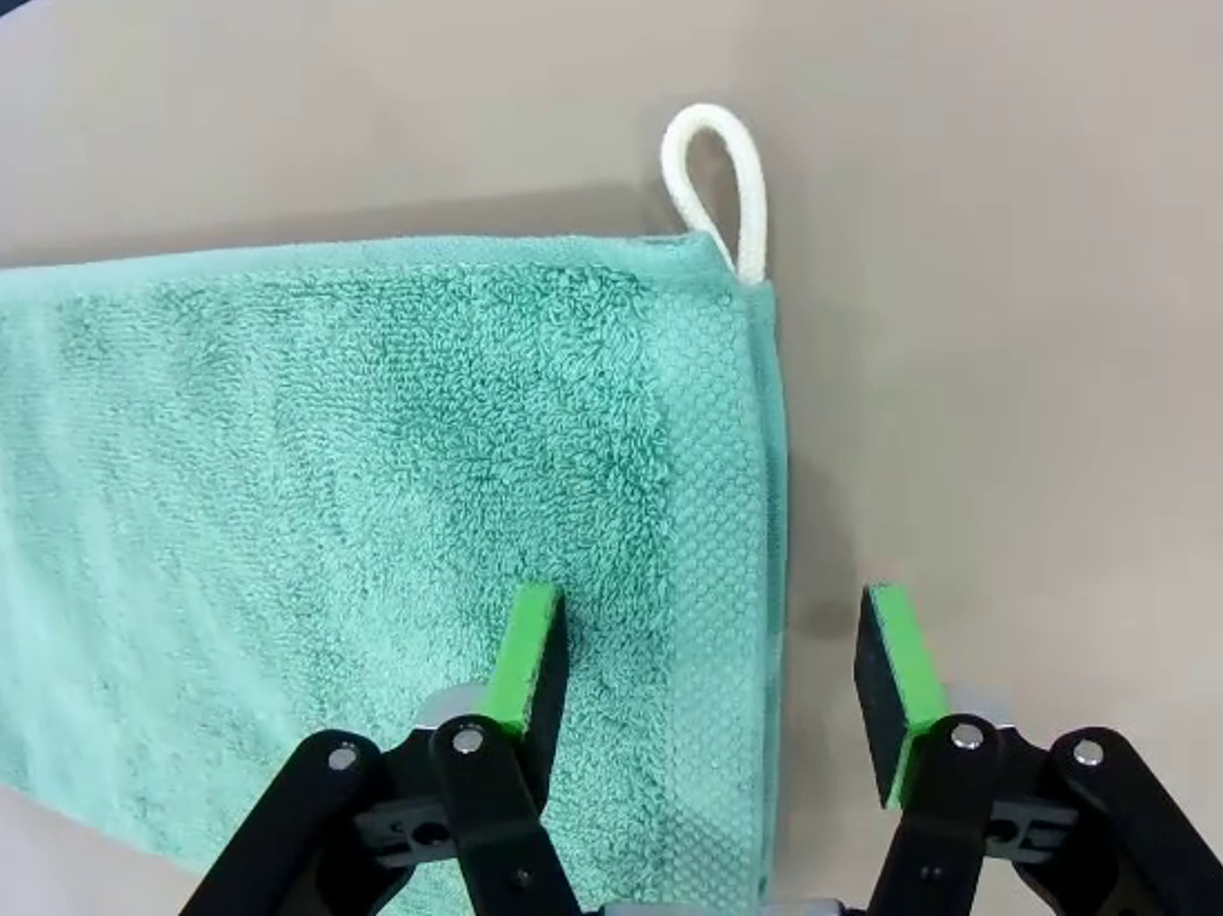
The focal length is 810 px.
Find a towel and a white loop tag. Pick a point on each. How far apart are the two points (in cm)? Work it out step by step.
Towel: pixel (279, 472), depth ≈ 16.0 cm
White loop tag: pixel (699, 116), depth ≈ 14.3 cm
Difference in the image plane ≈ 11.5 cm
Depth difference = 16.0 - 14.3 = 1.7 cm
Distance = √(difference in the image plane² + depth difference²) = √(11.5² + 1.7²) = 11.6 cm
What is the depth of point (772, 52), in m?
0.143
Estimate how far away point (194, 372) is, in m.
0.159
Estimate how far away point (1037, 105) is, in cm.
14.1
